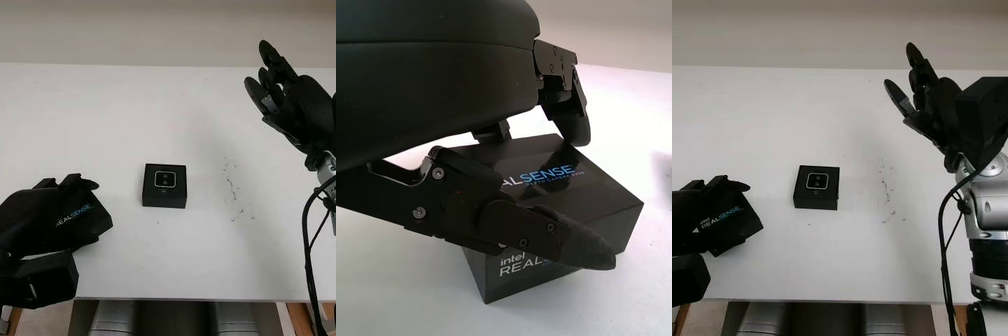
1. From this vantage point, how far off is point 618,87 (cm)?
43.7
2. Please compare point 662,157 and point 602,311 and say which is nearer to the camera.
point 602,311
3. Please report the distance between the lens and point 668,38. Give it in cm.
50.1
4. hey which is further back, point 595,62 or point 660,290
point 595,62
5. In this picture, how far from the camera is point 628,295 (cm)?
13.6
6. Work out how far point 602,311 is from point 662,157. Give it in cm.
18.4
